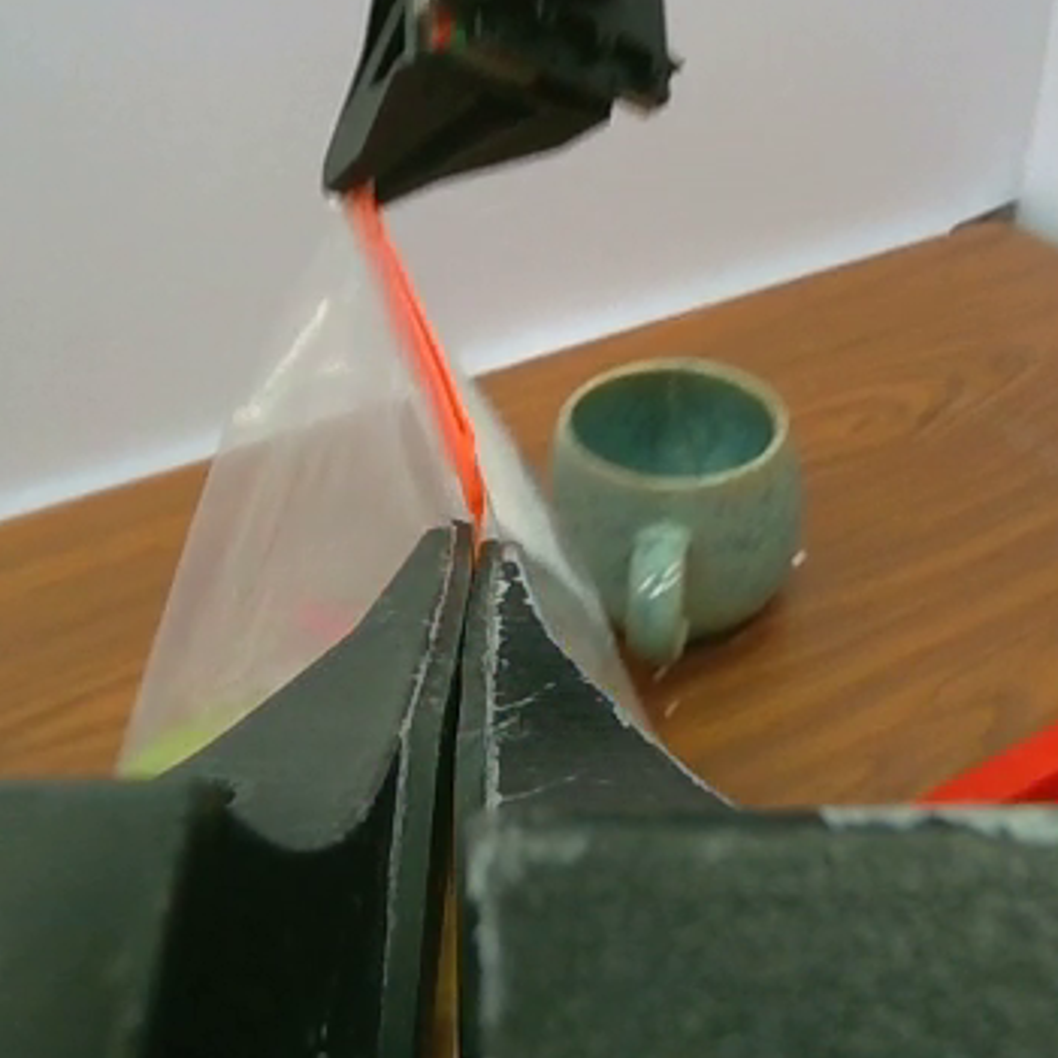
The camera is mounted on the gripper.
Q1. distance camera the green mug
Report lengths in cm. No need to be exact. Just the number.
A1. 44

Q2. Is the green mug more than 5.5 cm in width?
A2. Yes

